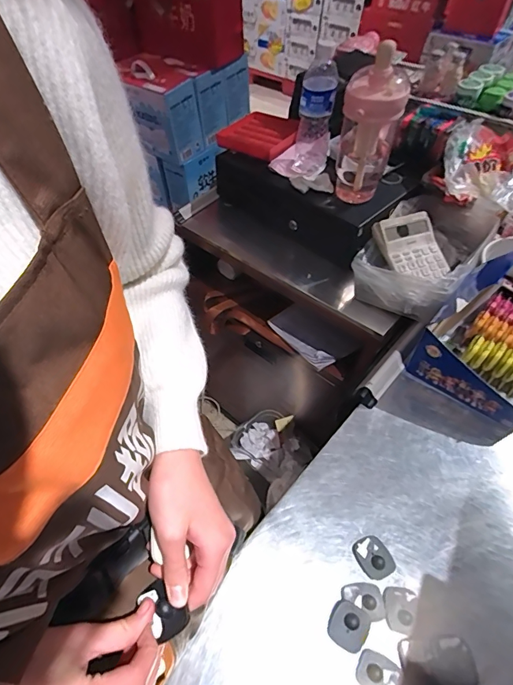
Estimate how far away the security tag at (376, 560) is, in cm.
50.2
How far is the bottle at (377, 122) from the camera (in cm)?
70.3
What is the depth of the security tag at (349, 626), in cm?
46.0
